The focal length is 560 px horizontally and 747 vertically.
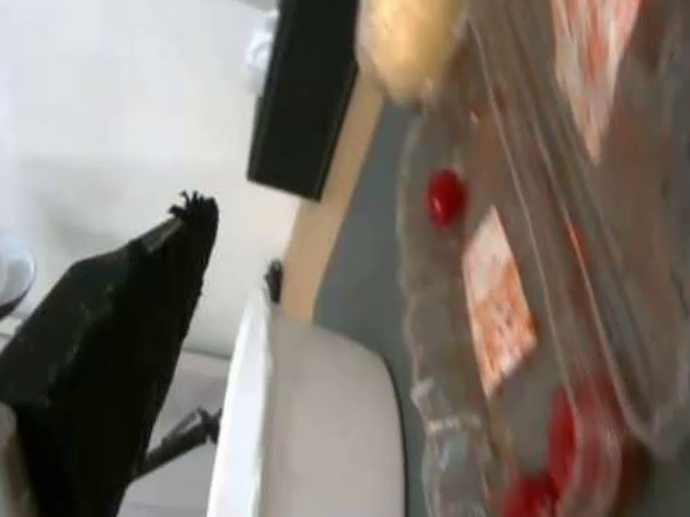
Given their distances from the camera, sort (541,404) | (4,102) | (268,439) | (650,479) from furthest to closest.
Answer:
(4,102)
(268,439)
(541,404)
(650,479)

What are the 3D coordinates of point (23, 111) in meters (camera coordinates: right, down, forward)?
(-0.430, -0.151, 0.788)

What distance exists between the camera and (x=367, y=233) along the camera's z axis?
488 millimetres

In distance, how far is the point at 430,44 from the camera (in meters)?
0.330

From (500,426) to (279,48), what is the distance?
46.9cm

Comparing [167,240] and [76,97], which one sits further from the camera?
[76,97]

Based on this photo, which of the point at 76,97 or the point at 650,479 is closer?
the point at 650,479

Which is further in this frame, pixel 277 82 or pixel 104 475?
pixel 277 82

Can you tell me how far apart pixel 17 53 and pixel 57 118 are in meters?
0.078

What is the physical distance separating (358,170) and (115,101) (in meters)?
0.410

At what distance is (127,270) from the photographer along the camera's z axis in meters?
0.097

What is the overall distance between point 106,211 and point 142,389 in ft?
2.781

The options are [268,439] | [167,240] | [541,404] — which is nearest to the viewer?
[167,240]

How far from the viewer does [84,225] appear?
892 millimetres

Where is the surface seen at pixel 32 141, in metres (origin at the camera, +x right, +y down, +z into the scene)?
(-0.430, -0.124, 0.812)

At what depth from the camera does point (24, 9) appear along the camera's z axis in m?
0.716

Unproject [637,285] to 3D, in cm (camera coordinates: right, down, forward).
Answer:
(10.0, 0.7, 18.0)

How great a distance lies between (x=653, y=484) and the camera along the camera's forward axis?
16.7cm

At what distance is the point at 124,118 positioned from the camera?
799 millimetres

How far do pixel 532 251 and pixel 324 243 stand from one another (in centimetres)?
43.8

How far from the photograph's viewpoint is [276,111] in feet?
2.145

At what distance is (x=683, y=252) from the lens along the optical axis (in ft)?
0.534
